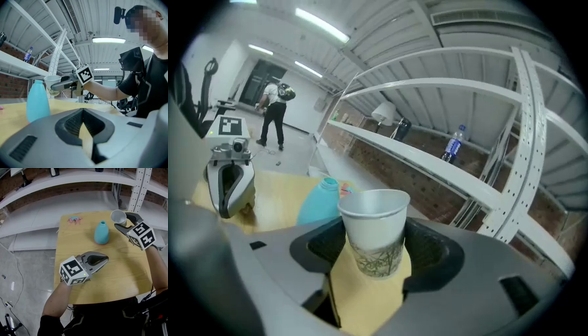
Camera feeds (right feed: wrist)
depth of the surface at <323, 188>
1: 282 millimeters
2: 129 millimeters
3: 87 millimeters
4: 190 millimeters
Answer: 2
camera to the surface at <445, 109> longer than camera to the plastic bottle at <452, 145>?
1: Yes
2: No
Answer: 1
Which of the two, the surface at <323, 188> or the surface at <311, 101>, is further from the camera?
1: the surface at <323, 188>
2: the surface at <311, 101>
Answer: 2
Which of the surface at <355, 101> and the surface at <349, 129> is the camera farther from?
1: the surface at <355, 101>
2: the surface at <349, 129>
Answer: 1
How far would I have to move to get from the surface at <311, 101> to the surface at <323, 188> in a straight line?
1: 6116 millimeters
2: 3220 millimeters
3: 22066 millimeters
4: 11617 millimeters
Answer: 1
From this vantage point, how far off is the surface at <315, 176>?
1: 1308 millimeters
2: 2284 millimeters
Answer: 1
